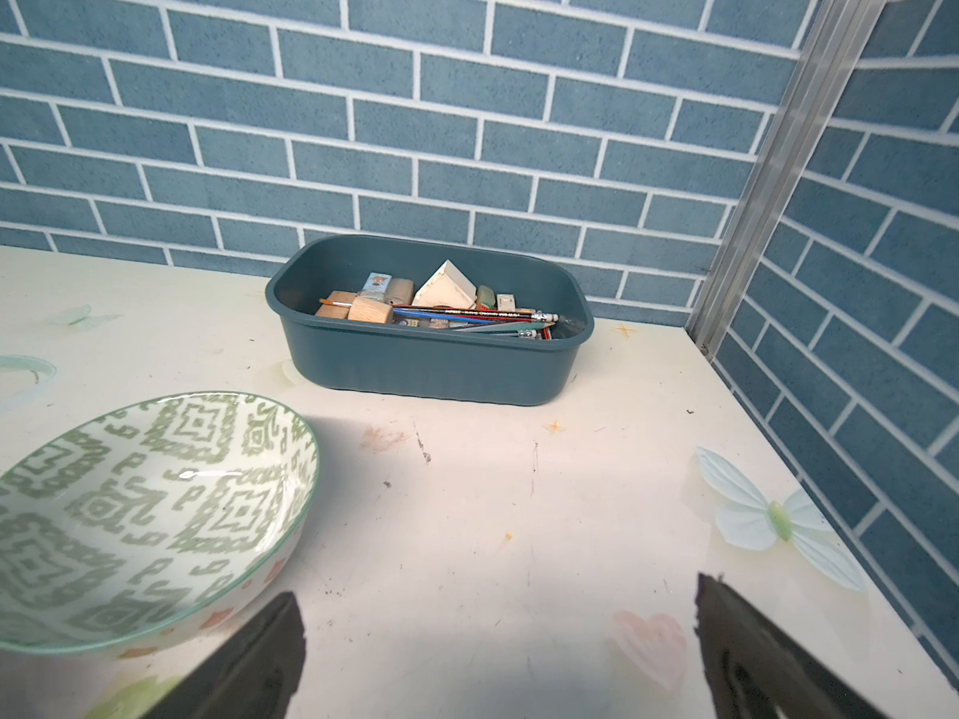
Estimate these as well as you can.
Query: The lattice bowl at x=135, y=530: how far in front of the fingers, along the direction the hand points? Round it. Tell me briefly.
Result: Estimated 3in.
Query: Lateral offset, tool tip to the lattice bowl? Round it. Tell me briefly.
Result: 7in to the left, roughly.
